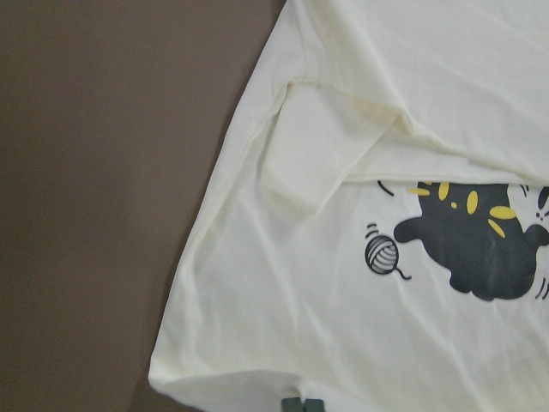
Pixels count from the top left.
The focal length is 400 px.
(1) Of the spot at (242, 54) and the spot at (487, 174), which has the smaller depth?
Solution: spot at (242, 54)
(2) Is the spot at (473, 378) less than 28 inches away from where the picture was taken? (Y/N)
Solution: Y.
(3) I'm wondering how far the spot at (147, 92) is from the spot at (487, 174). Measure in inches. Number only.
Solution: 11.2
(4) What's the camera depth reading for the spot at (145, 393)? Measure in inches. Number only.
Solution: 10.5
